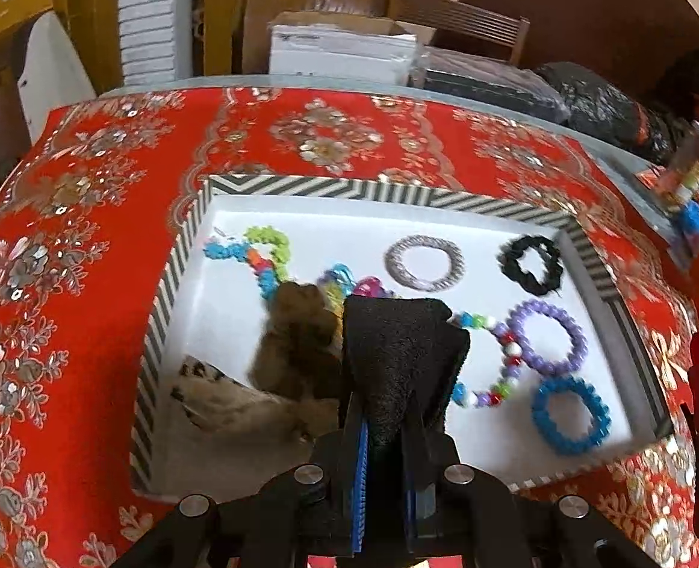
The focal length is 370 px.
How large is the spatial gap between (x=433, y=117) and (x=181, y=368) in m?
0.456

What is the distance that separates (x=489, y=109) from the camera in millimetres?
558

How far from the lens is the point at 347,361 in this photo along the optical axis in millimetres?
118

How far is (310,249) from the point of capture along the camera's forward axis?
0.275 meters

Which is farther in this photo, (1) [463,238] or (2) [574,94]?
(2) [574,94]

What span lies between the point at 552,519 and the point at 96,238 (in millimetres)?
345

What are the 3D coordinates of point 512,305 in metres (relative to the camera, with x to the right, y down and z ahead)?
(0.126, 0.016, 0.267)

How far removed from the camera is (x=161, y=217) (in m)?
0.288

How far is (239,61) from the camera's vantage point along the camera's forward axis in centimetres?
90.2

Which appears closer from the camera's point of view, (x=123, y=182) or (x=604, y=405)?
(x=604, y=405)

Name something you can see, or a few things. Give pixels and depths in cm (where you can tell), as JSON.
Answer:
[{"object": "purple ring", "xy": [545, 337]}, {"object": "blue ring", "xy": [571, 415]}, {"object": "black scrunchie", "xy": [531, 262], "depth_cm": 30.2}, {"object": "black fabric bow", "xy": [401, 361], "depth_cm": 11.3}, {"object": "silver bracelet", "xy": [425, 262]}, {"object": "leopard bow", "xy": [229, 397], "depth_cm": 16.2}]

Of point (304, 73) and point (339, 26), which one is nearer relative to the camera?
point (304, 73)

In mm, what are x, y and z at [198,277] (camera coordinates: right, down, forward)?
(-106, -5, 244)

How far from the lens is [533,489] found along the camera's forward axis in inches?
6.99

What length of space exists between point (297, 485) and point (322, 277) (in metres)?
0.190

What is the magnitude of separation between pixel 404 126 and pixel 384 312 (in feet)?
1.264

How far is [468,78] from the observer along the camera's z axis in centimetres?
57.8

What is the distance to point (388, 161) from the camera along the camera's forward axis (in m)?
0.380
